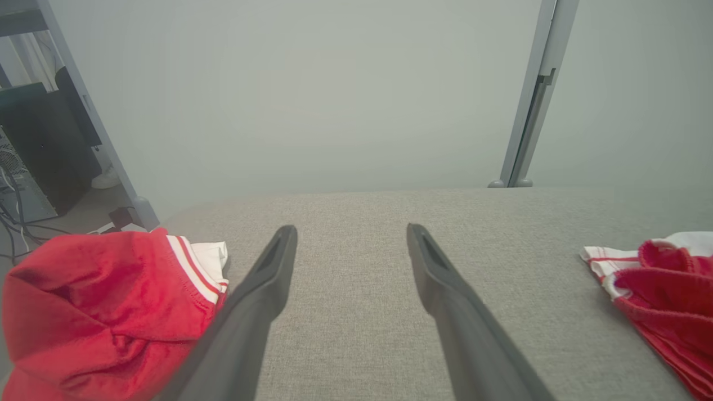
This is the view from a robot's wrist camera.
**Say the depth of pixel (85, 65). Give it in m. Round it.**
0.58 metres

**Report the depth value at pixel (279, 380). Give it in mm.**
188 millimetres

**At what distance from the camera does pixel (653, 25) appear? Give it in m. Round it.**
0.54 metres

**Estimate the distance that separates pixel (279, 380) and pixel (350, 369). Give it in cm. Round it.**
5 centimetres

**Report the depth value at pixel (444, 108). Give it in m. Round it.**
0.64 metres

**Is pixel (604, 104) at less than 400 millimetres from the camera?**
No

